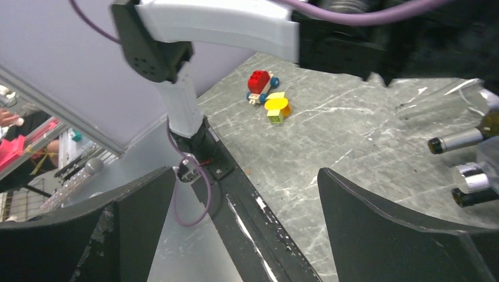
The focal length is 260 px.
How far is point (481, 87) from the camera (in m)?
0.463
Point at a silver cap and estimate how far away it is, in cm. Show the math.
Position in the image: (468, 175)
Edges: (466, 163), (474, 192)
Size in pixels = √((474 − 466)² + (192 − 163)²) = 30 px
Real size ≈ 3.4 cm
Depth = focal length × real size ÷ size in pixels = 260 × 3.4 ÷ 30 = 29.5 cm
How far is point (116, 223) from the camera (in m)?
0.089
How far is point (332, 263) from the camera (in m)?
0.434
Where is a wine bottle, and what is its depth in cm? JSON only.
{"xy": [461, 139], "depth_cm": 41.1}
